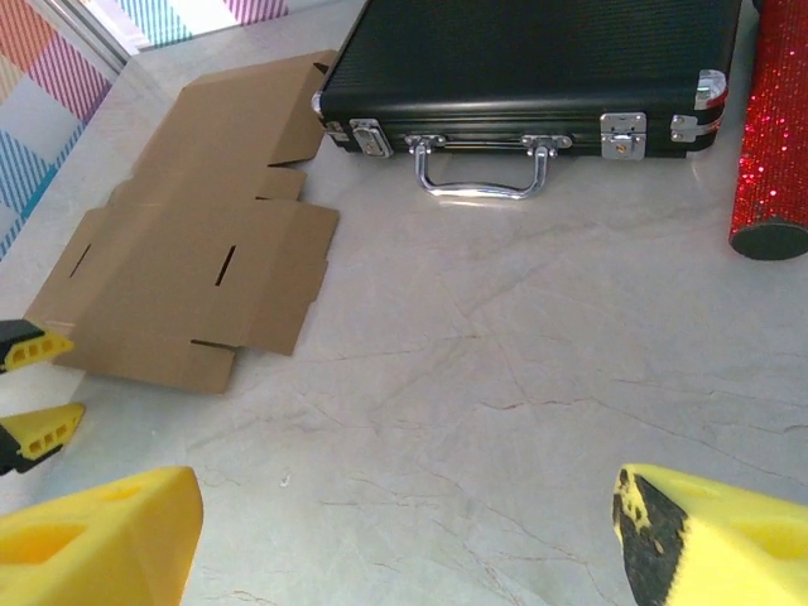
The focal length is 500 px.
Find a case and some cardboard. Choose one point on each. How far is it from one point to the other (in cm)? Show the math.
Case: pixel (539, 78), depth: about 32.7 cm
Cardboard: pixel (200, 264), depth: about 43.4 cm
Offset across the image: about 29.1 cm
Depth offset = 43.4 - 32.7 = 10.7 cm
Total distance = sqrt(offset across the image^2 + depth offset^2) = sqrt(29.1^2 + 10.7^2) = 31.0 cm
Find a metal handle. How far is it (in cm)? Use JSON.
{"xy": [422, 144], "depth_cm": 39.4}
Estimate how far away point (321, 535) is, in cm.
30.8
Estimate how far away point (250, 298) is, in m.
0.39
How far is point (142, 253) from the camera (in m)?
0.47
